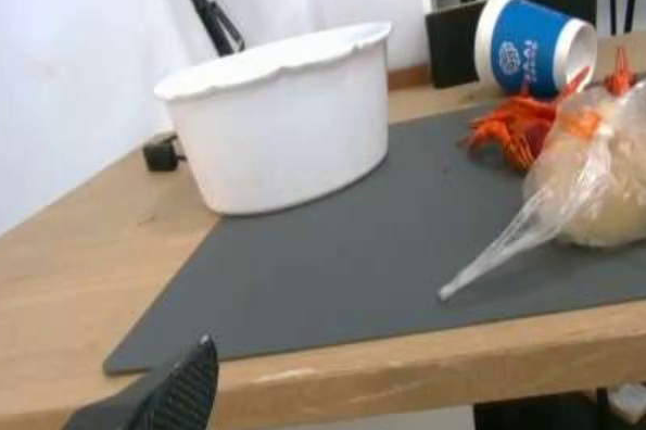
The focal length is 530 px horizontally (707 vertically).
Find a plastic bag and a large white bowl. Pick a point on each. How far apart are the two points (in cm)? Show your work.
Plastic bag: at (604, 187), depth ≈ 26.9 cm
Large white bowl: at (281, 122), depth ≈ 42.5 cm
Offset across the image ≈ 20.6 cm
Depth offset = 42.5 − 26.9 = 15.6 cm
Distance = √(offset across the image² + depth offset²) = √(20.6² + 15.6²) = 25.8 cm
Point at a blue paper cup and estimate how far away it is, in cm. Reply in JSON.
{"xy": [531, 46], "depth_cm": 56.0}
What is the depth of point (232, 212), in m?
0.47
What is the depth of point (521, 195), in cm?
38.1
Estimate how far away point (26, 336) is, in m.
0.37
